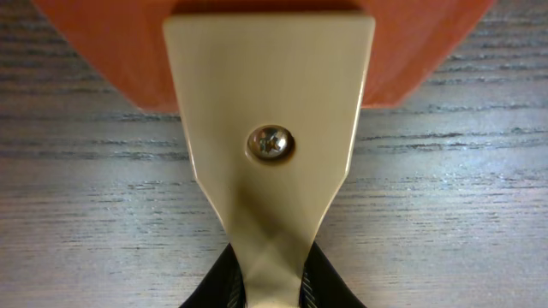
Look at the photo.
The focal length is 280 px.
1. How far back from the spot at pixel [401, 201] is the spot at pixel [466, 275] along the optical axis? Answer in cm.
2.3 cm
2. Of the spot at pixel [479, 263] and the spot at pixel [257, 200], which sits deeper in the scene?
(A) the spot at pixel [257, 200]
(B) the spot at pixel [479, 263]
B
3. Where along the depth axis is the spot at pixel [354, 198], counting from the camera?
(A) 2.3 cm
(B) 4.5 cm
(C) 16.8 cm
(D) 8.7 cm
D
